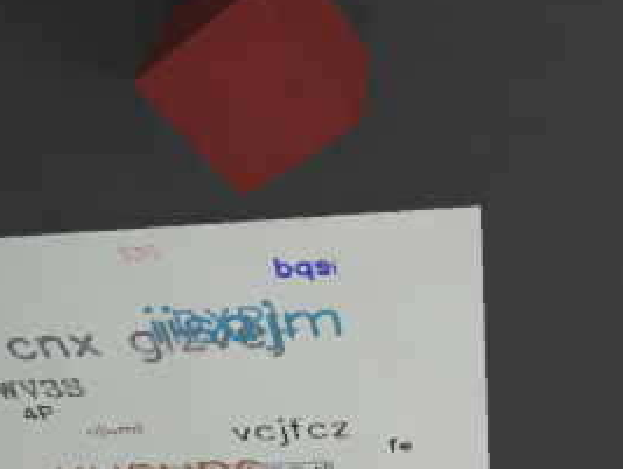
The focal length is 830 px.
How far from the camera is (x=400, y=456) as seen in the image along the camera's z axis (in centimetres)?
26.6

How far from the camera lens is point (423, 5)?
179 millimetres

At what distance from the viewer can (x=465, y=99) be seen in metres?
0.190

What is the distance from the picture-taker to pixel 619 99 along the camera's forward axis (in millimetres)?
185

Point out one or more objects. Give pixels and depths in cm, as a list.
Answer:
- cube (257, 66): 15.8 cm

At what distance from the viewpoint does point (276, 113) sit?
0.163 m

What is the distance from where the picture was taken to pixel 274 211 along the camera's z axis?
21.3 centimetres

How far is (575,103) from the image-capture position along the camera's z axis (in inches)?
7.36
